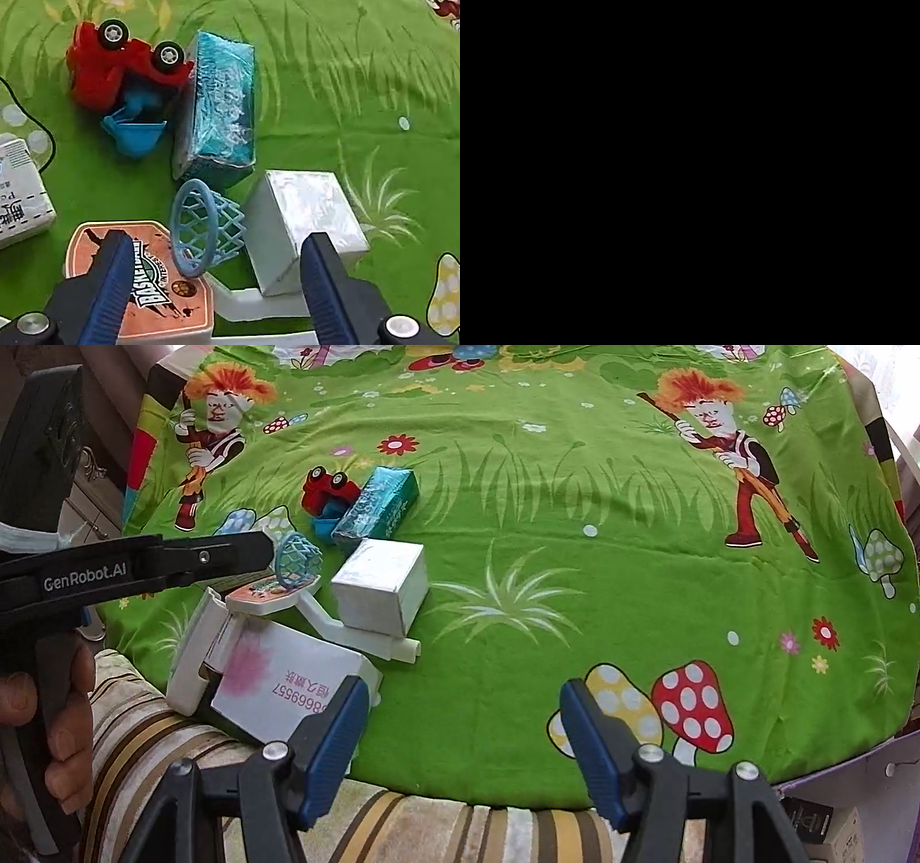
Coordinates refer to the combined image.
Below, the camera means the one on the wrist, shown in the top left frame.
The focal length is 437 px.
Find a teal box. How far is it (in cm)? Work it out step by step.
Position in the image: (220, 106)
Endpoints: (178, 107), (253, 115)
Size in the image = √((253 − 178)² + (115 − 107)²) = 75 px
True size ≈ 3.4 cm
Depth = focal length × true size / size in the image = 437 × 3.4 / 75 = 19.8 cm
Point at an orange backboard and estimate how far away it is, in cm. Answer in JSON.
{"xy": [152, 295], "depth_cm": 13.6}
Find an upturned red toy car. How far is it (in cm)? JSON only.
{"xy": [122, 69], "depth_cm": 17.9}
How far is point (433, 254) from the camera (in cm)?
24.5
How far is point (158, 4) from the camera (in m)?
0.238
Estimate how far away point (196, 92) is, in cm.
19.2
